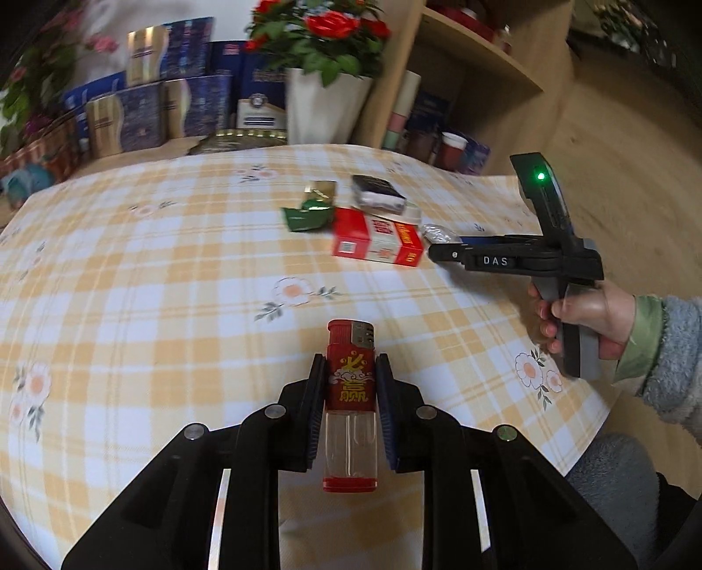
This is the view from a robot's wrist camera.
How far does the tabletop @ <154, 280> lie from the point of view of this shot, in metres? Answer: Around 0.184 m.
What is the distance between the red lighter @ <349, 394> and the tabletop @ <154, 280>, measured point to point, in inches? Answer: I'd say 7.4 in.
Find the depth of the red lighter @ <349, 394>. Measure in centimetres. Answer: About 10.7 cm from the camera.
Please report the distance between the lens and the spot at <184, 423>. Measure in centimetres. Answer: The camera is 12.3 cm from the spot at <184, 423>.
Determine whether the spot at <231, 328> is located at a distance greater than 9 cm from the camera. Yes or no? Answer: yes
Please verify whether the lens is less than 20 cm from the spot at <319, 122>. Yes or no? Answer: no
